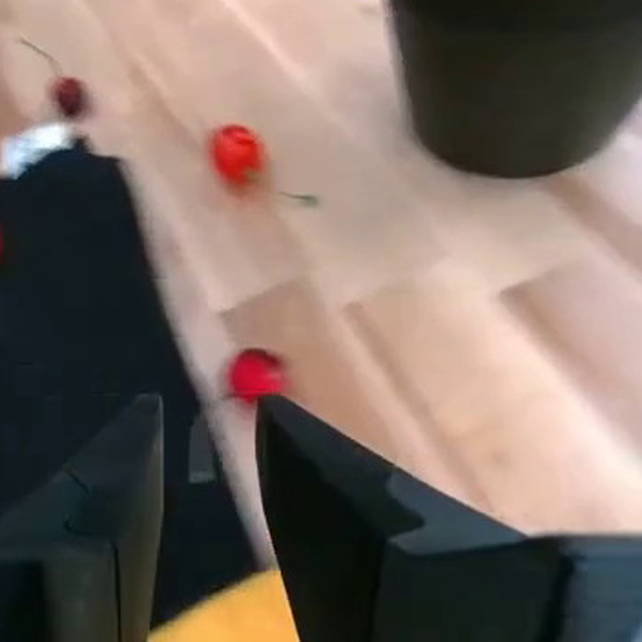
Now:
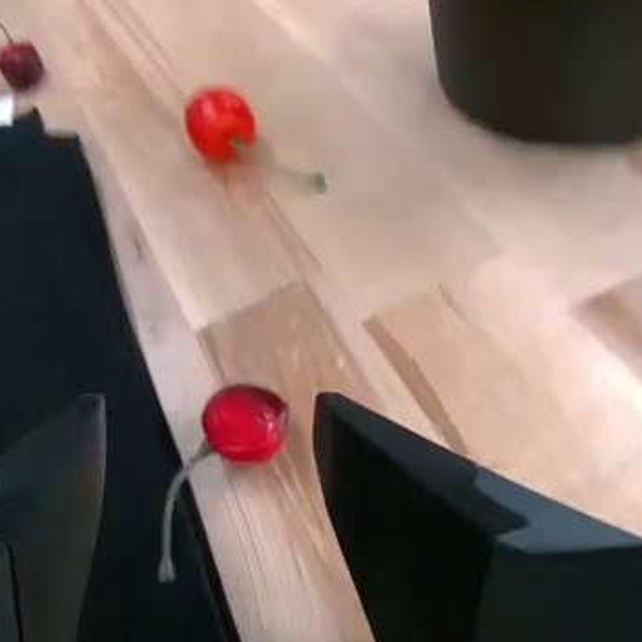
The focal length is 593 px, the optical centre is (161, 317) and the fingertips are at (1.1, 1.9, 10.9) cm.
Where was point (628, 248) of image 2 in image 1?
[537, 253]
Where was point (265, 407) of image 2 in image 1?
[271, 364]
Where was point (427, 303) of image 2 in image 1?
[391, 292]
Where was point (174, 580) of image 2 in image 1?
[201, 483]
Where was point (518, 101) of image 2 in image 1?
[467, 140]
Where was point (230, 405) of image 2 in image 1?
[244, 362]
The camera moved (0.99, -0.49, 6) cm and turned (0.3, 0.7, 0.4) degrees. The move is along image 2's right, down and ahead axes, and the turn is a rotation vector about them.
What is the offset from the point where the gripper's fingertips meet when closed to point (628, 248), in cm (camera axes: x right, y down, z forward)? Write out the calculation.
Same point in image 1: (537, 253)
Lens distortion: small
Corrected for the turn = (537, 253) rotated by (-0.3, -0.7, -0.4) degrees = (526, 254)
Parallax in x = 526 − 628 = -102 px
Pixels from centre = 526 − 161 = 365 px
Depth = (focal length × move right − pixels from centre × move ahead) / parallax = (593 × 0.99 − 365 × 6) / (-102) = (587.07 − 2190) / (-102) = -1602.93 / (-102) = 15.7 cm
Right of the camera ≈ 12.5 cm
Down from the camera ≈ -1.9 cm
Offset = (right, down, depth) − fingertips = (12.5, -1.9, 15.7) − (1.1, 1.9, 10.9) = (11.4, -3.8, 4.8) cm
Between the fingers? no
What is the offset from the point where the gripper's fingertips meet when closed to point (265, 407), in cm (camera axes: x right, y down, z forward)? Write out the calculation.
Same point in image 1: (271, 364)
Lens distortion: small
Corrected for the turn = (271, 364) rotated by (-0.3, -0.7, -0.4) degrees = (264, 366)
Parallax in y = 366 − 407 = -41 px
Pixels from centre = 366 − 317 = 49 px
Depth = (focal length × move down − pixels from centre × move ahead) / parallax = (593 × (-0.49) − 49 × 6) / (-41) = (-290.57 − 294) / (-41) = -584.57 / (-41) = 14.3 cm
Right of the camera = (x − centre x) × depth / focal length = (265 − 161) × 14.3 / 593 = 2.5 cm
Down from the camera = (y − centre y) × depth / focal length = (407 − 317) × 14.3 / 593 = 2.2 cm
Offset = (right, down, depth) − fingertips = (2.5, 2.2, 14.3) − (1.1, 1.9, 10.9) = (1.4, 0.3, 3.4) cm
Between the fingers? no
